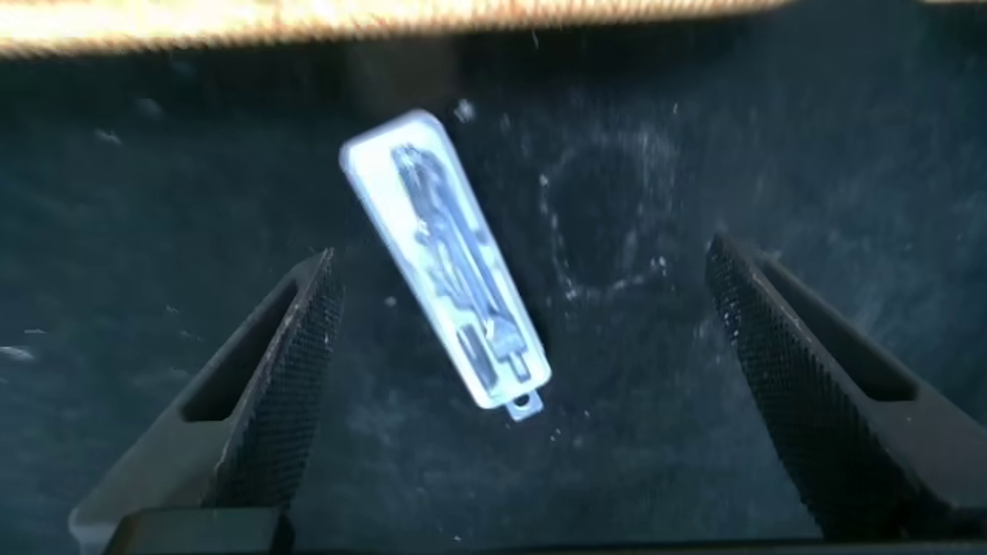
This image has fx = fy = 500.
I'd like to know the width of the long narrow white plastic case.
Options: 2 cm | 4 cm
Answer: 4 cm
